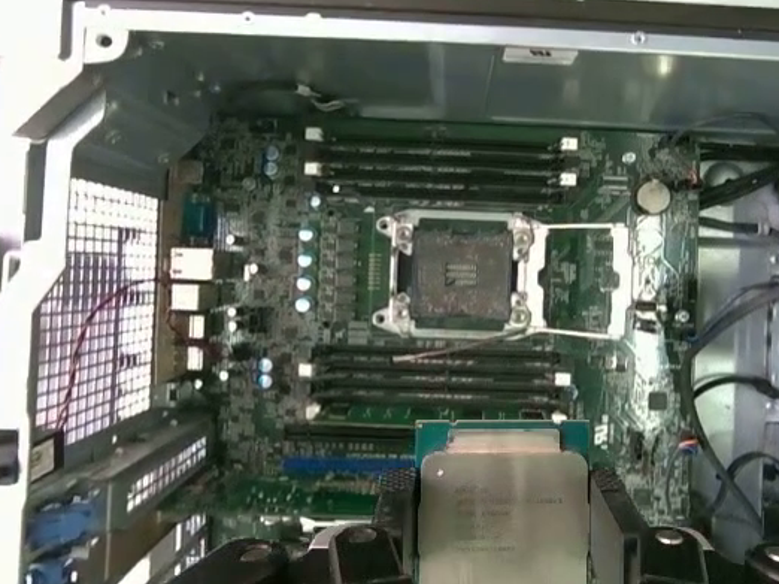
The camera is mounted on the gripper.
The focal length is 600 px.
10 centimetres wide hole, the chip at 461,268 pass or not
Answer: Yes
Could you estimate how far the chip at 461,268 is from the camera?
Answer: 0.353 metres from the camera.
